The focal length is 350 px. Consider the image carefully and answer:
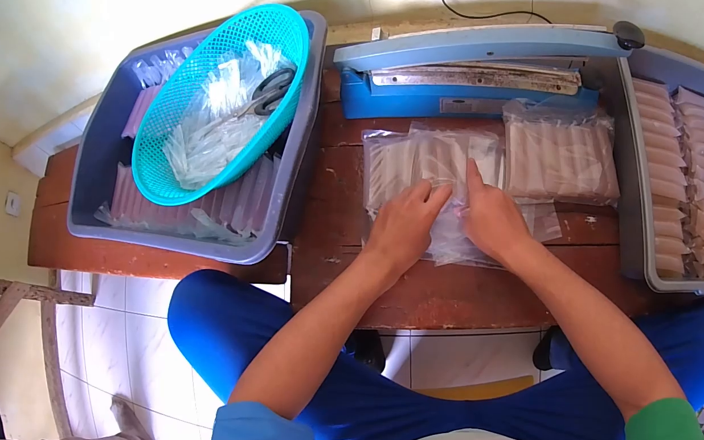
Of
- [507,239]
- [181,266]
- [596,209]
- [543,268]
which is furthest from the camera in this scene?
[181,266]

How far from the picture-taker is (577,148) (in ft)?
1.40

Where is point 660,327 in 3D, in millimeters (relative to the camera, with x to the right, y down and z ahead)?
(433, 153, 334)

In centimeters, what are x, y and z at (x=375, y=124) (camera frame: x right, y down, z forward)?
(3.4, -15.4, 55.0)

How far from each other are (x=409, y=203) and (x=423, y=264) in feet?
0.37

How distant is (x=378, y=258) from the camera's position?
1.343 ft

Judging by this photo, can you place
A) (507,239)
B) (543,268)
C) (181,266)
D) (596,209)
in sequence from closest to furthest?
(543,268), (507,239), (596,209), (181,266)

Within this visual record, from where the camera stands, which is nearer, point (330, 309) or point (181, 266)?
point (330, 309)

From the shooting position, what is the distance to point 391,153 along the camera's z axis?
508mm

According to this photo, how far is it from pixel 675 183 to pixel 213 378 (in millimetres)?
711

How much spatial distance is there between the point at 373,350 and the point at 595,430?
0.46 m

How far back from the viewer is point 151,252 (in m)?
0.58

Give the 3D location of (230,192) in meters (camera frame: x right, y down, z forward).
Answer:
(-0.182, -0.042, 0.498)

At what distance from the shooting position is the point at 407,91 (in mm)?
478

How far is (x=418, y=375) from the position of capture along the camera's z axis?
71.3 centimetres

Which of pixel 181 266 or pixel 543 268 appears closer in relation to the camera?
pixel 543 268

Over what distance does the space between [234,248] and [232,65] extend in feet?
0.93

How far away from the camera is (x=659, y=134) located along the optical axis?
0.37 m

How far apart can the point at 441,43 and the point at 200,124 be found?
38.8cm

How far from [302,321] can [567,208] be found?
40.4 centimetres

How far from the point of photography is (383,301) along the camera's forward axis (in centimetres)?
49.0

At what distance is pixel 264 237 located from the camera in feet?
1.25
